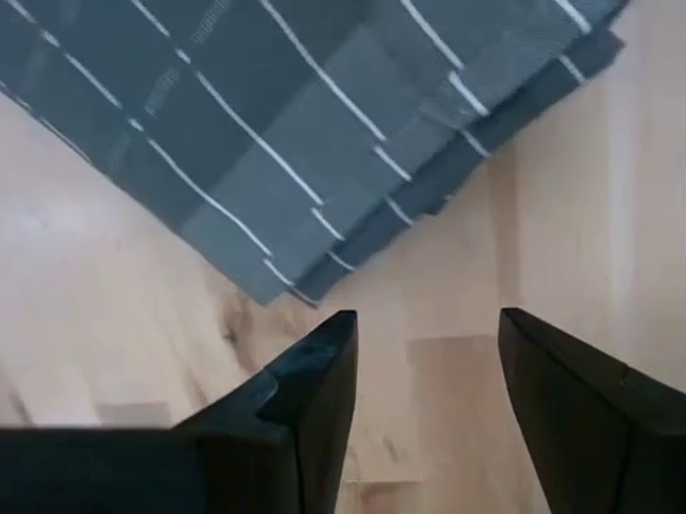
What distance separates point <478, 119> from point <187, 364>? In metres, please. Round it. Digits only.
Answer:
0.19
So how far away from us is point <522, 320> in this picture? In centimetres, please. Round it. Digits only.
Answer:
9
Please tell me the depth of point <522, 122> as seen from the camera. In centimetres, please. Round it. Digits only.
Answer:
12
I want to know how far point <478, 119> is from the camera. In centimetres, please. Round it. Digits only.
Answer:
12
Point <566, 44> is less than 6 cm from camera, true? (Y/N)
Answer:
N
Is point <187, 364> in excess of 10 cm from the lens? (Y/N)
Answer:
Y
